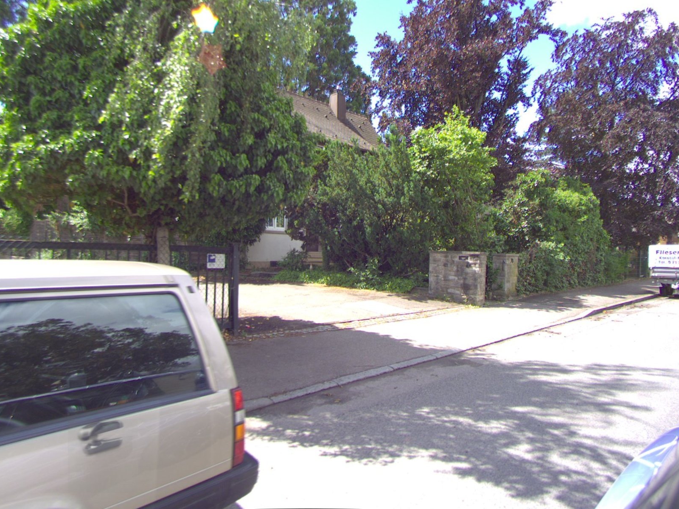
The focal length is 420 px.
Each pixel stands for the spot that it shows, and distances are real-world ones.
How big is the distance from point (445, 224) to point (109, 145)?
470 inches

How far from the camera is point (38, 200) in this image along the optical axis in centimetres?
543

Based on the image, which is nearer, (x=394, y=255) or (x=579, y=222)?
(x=394, y=255)

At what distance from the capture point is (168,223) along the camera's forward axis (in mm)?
6263

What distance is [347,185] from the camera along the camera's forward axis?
13.0 metres

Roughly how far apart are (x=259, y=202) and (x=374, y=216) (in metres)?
7.24

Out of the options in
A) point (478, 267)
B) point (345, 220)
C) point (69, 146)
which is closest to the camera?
point (69, 146)

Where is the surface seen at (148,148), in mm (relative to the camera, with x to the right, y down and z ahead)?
(-1803, -964, 3857)

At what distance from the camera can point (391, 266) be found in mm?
13916

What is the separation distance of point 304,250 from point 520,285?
926cm

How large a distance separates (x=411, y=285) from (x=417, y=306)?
7.78ft

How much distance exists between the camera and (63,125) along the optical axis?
15.6 feet

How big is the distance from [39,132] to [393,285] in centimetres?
1012

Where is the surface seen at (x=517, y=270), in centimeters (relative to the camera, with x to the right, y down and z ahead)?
(545, 46, 1339)

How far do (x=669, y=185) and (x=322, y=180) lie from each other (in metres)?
18.5

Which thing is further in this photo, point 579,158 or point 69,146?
point 579,158

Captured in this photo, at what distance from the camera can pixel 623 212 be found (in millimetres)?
20730

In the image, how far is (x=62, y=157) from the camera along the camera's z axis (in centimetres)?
440

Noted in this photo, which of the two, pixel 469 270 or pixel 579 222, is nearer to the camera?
pixel 469 270

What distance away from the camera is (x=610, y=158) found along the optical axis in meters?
21.5

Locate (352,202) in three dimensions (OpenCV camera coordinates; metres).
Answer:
(0.37, -1.52, 12.84)

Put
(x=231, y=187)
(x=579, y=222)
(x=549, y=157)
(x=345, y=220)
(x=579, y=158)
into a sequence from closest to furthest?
(x=231, y=187), (x=345, y=220), (x=579, y=222), (x=579, y=158), (x=549, y=157)

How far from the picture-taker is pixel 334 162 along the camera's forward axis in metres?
12.1
